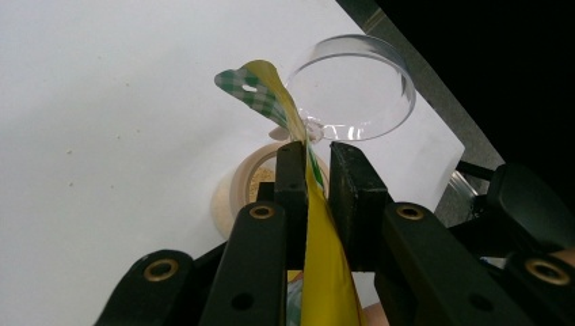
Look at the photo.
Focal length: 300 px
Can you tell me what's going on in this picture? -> A black gripper holds a yellow and green packet over a round container of small grains on a white table, with a clear round lid beside it.
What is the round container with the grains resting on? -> A white table
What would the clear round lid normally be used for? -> Covering a container
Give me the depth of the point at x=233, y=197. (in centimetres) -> ~20.0 cm.
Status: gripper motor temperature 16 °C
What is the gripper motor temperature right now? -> 16 °C
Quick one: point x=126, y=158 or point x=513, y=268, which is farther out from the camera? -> Point x=126, y=158.
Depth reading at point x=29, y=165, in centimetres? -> ~22.7 cm.
